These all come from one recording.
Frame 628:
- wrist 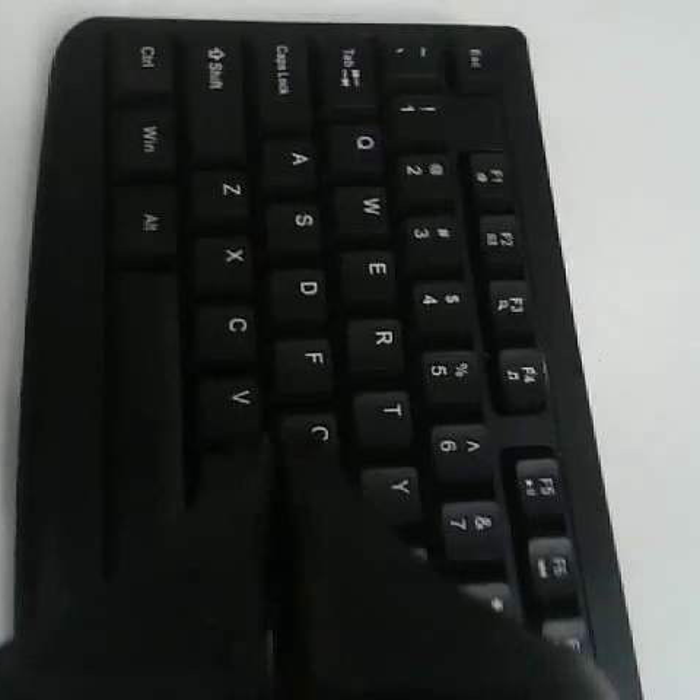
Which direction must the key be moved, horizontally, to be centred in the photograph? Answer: right
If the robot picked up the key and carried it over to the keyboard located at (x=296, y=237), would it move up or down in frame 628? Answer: down
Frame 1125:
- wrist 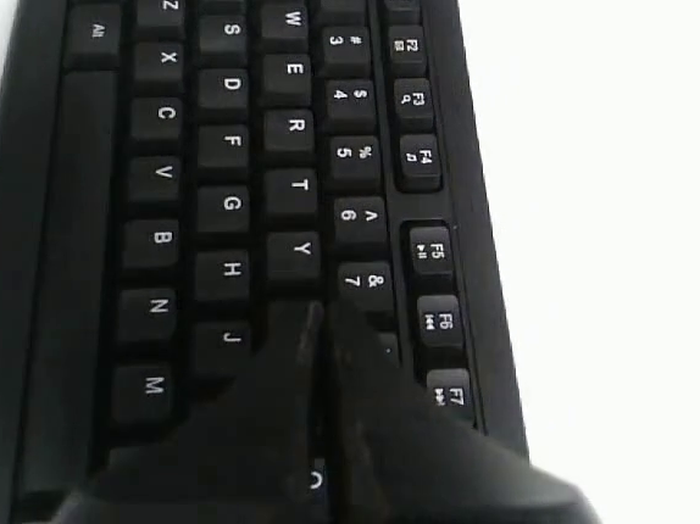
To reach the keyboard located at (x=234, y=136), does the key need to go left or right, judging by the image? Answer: right
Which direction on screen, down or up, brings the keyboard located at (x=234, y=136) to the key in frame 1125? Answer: up
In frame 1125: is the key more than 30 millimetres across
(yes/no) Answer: no
